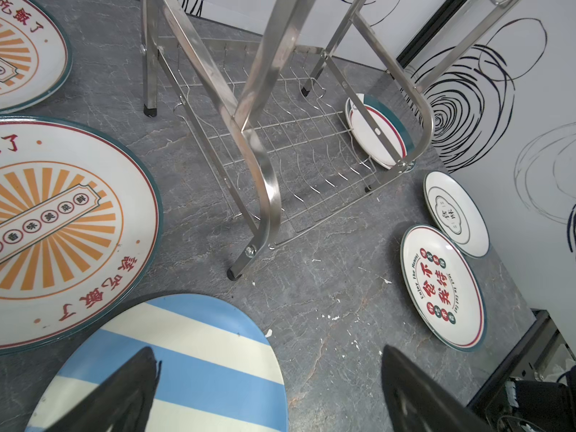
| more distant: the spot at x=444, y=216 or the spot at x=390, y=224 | the spot at x=444, y=216 |
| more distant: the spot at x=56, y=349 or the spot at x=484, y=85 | the spot at x=484, y=85 |
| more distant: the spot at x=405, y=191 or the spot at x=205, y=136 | the spot at x=405, y=191 |
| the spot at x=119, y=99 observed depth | 12in |
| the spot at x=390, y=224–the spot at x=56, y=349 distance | 19in |
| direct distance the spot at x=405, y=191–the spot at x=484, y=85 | 15in |
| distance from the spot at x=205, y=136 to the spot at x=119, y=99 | 6in |
